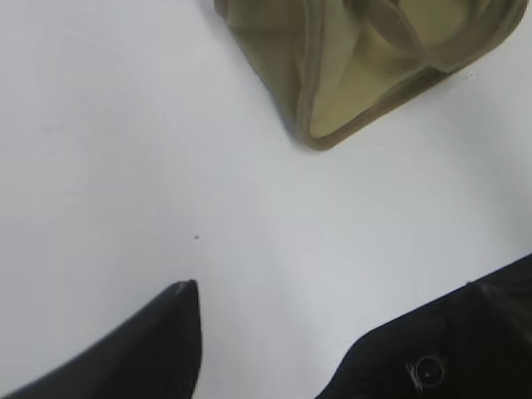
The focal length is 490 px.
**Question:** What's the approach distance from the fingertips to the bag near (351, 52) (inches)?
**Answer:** 9.6 in

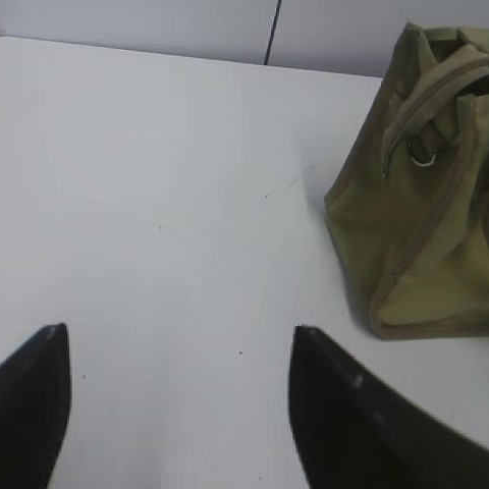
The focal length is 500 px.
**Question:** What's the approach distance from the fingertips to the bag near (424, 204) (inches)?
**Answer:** 10.4 in

